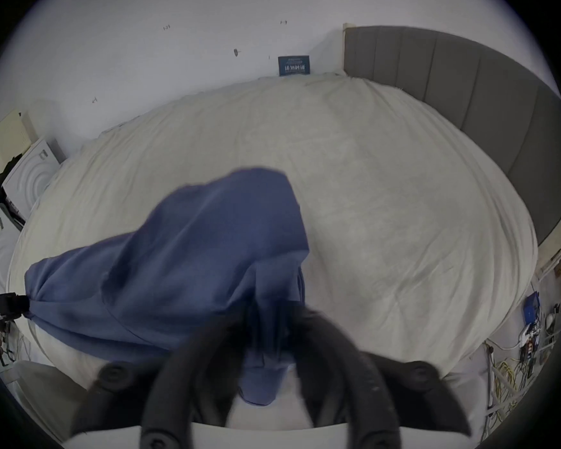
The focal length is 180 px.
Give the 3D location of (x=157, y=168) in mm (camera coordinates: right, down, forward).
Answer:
(-236, -108, 287)

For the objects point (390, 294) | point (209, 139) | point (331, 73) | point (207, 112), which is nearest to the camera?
point (390, 294)

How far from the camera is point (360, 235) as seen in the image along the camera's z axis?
0.19 meters

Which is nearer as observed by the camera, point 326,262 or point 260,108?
point 326,262

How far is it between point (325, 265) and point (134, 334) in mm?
204

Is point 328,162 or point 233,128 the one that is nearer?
point 328,162

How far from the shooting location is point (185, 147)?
0.32 m

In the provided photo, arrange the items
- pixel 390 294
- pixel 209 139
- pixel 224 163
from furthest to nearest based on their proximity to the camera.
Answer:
1. pixel 209 139
2. pixel 224 163
3. pixel 390 294

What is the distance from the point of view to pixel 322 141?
11.15 inches

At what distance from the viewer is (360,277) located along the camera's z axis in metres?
0.16

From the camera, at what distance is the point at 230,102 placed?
458mm

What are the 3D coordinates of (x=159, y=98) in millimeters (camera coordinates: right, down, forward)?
(-700, -745, 744)

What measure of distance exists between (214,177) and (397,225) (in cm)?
25.6

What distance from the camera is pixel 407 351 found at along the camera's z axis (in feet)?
0.38

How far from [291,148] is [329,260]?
0.632 feet

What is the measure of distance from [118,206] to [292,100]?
471 mm

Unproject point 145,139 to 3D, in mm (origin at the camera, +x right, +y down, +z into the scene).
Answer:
(-378, -242, 386)

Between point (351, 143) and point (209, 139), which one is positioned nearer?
point (351, 143)

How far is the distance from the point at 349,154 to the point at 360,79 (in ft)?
2.10

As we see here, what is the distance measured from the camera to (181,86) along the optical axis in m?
0.74

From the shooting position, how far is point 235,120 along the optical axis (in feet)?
1.19

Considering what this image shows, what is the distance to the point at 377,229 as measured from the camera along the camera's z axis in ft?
0.62

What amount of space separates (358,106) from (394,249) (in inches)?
15.04
